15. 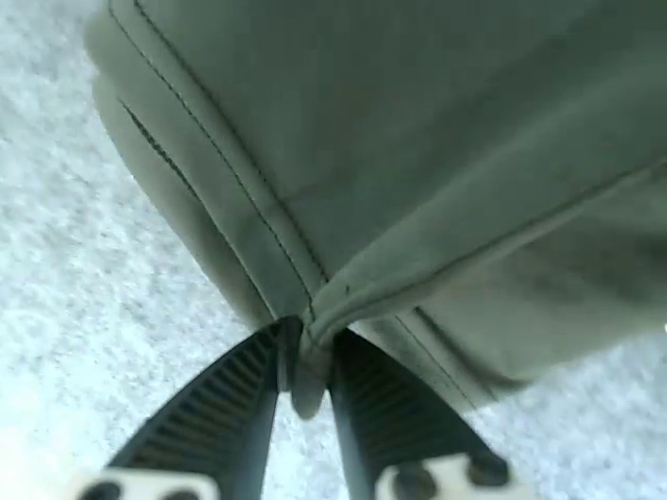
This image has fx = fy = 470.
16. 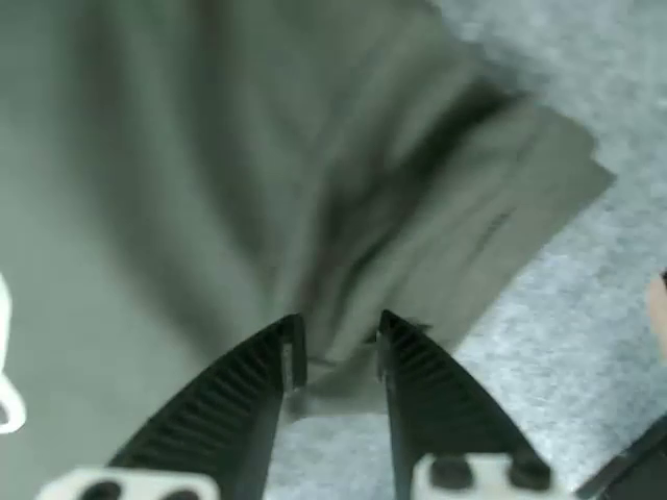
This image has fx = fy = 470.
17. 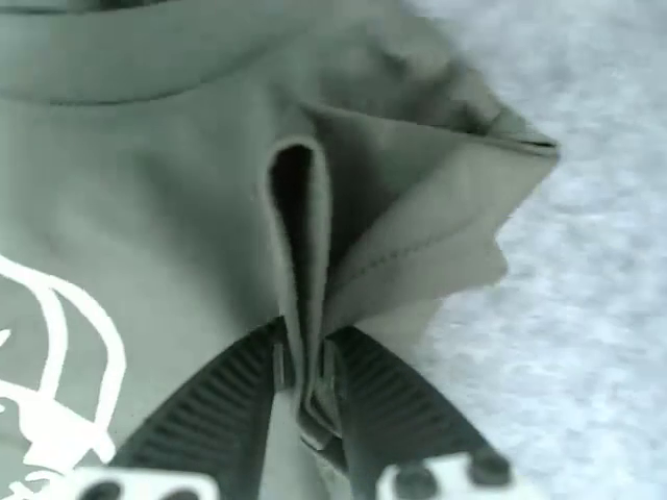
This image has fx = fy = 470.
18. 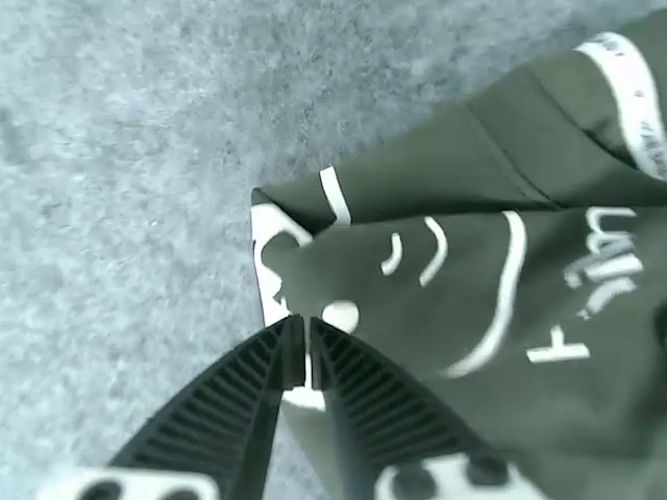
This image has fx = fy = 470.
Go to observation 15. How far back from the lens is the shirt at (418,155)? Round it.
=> 5 inches
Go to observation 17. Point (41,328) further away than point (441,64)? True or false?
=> true
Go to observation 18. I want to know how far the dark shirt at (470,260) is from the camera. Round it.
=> 6 inches
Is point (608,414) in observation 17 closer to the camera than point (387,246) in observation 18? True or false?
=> false
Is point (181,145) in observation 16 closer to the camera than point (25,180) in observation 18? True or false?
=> true
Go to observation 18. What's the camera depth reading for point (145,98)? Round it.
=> 6 inches
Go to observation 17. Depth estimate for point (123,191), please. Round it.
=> 5 inches
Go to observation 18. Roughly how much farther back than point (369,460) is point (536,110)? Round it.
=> 2 inches
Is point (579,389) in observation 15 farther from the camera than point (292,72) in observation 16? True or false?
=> true
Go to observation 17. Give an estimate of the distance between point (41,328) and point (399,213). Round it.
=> 5 inches
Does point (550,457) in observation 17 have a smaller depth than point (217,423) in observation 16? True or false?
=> false
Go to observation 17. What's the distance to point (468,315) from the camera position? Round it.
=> 6 inches
